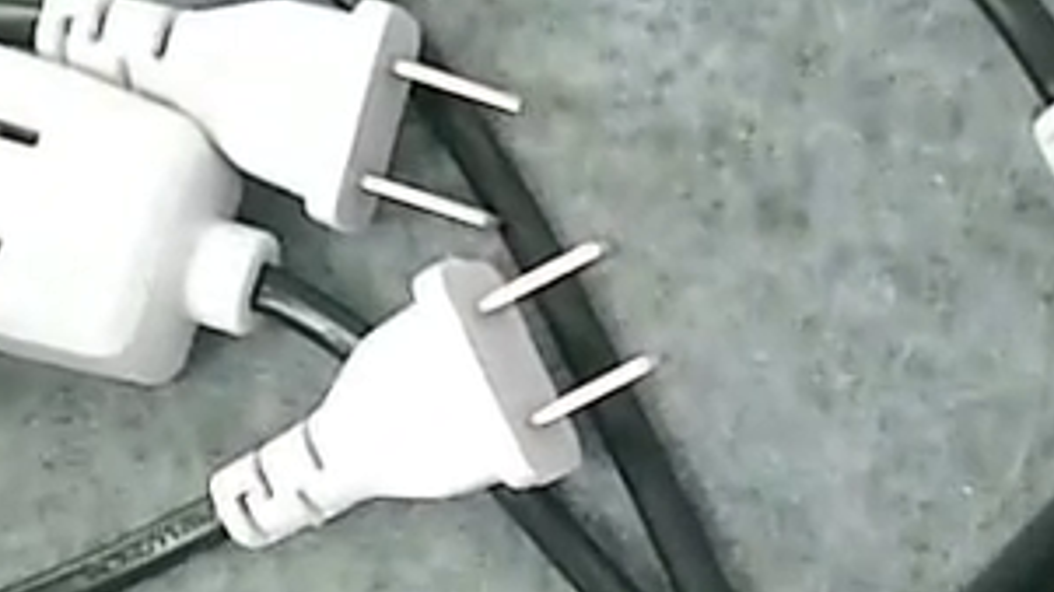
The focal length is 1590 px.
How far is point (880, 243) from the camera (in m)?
0.173
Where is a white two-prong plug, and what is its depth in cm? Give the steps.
Pixel: (446, 404)
Edges: (404, 309), (445, 497)
Apparent size = sqrt((445 - 404)**2 + (497 - 309)**2) = 192 px
Physical size ~ 2.0 cm
Depth = focal length * physical size / apparent size = 1590 * 2.0 / 192 = 16.6 cm
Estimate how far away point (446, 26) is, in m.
0.183
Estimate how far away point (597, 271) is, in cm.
17.7
